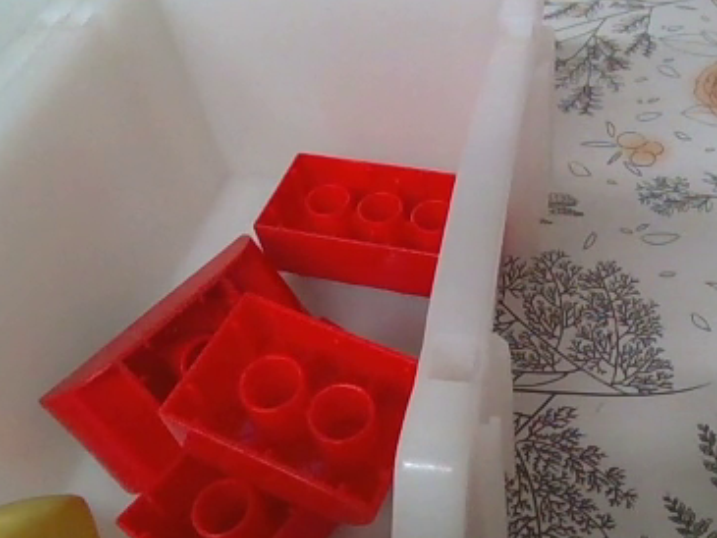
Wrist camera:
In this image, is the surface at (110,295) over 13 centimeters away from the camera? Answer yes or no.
Yes

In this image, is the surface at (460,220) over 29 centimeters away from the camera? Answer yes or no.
No

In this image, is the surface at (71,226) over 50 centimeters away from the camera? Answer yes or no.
No

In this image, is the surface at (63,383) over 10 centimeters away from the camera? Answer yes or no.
Yes

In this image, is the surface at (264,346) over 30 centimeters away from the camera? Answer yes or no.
No

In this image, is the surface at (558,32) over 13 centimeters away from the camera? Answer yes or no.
Yes

